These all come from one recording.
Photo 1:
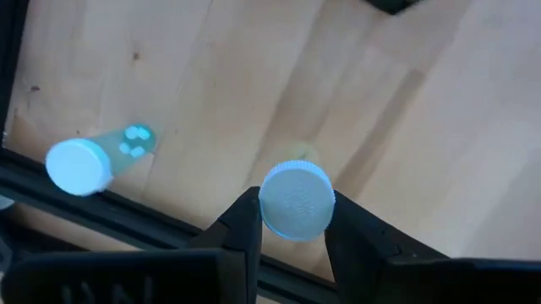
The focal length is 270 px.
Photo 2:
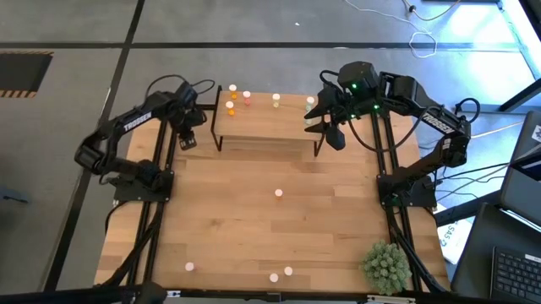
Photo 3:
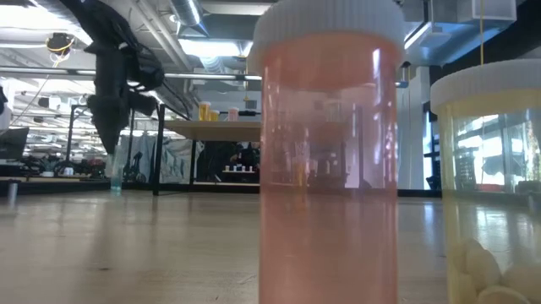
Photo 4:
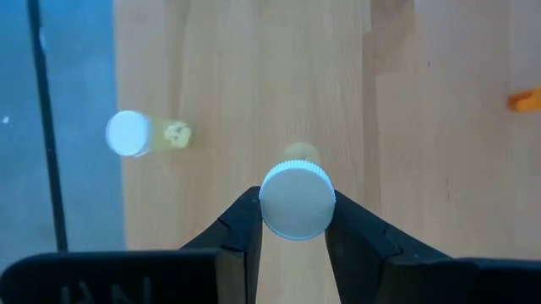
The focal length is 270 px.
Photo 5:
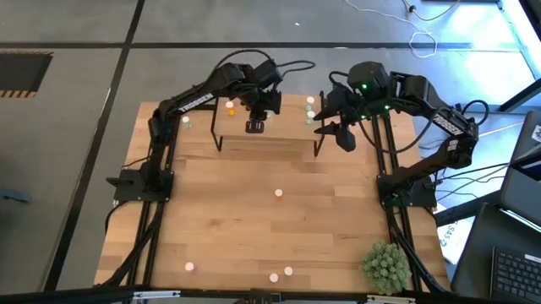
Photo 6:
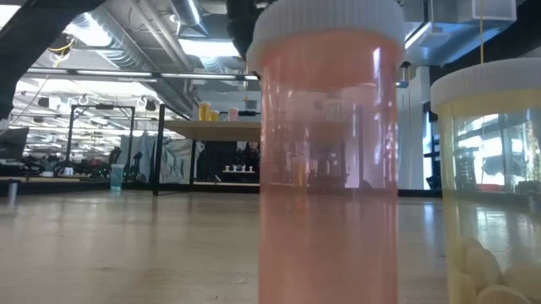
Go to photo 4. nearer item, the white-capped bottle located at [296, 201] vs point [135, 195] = white-capped bottle located at [296, 201]
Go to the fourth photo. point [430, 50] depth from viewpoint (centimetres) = 31.0
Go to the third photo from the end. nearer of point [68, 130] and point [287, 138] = point [287, 138]
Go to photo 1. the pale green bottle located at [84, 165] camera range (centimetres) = 12.4
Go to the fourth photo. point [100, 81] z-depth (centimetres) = 118.5
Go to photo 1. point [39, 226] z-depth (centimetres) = 19.5
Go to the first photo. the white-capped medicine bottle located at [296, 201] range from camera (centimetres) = 8.8
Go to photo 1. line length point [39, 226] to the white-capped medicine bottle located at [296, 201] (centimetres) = 20.9
